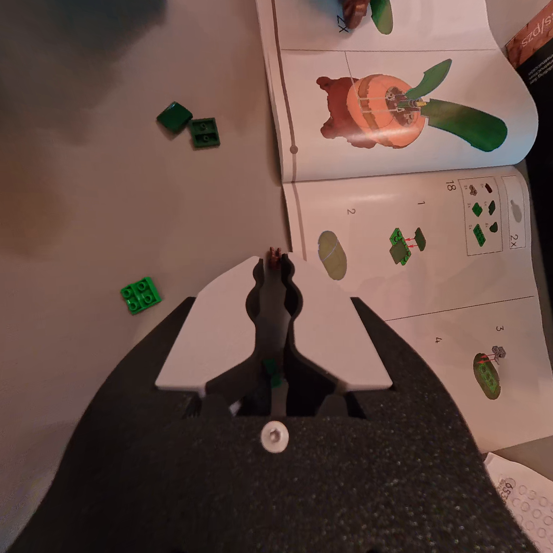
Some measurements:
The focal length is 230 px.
camera range to pixel [282, 397]	5.6 inches.
camera range to pixel [224, 305]	3.5 inches.
camera range to pixel [477, 292]	6.4 inches.
camera range to pixel [479, 245]	6.5 inches.
